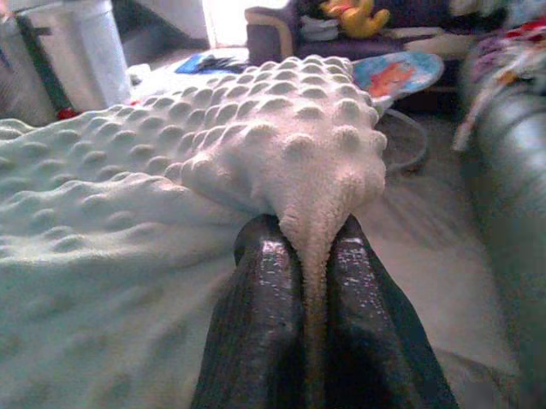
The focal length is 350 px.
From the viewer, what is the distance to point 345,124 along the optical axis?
104 mm

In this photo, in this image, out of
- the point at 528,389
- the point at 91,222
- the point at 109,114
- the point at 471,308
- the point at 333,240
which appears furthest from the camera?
the point at 471,308

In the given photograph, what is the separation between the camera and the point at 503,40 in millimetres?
1034

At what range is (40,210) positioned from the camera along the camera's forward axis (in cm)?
12.4

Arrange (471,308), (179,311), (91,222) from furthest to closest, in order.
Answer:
(471,308), (91,222), (179,311)

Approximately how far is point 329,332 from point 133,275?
61 millimetres

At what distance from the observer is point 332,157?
86 mm

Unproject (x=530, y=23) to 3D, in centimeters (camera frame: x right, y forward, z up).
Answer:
(74.4, 100.8, 52.4)

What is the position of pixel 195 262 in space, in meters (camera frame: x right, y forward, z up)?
(-0.023, 0.104, -0.017)

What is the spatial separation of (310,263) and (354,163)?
32 mm

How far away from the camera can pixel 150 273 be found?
10.0 cm

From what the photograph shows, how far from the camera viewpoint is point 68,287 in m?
0.093

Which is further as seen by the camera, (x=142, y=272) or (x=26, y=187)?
(x=26, y=187)

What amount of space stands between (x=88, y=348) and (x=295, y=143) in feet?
0.235

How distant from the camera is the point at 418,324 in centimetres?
6.1

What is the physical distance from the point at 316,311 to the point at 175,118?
0.417 ft

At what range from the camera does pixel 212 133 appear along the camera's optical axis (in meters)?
0.126

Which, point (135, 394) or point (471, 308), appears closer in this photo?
point (135, 394)

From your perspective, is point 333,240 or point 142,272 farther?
point 142,272

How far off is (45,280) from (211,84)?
4.49 inches

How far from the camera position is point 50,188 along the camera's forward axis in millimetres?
142

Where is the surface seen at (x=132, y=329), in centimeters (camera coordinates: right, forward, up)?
(-3.6, 8.9, -3.2)
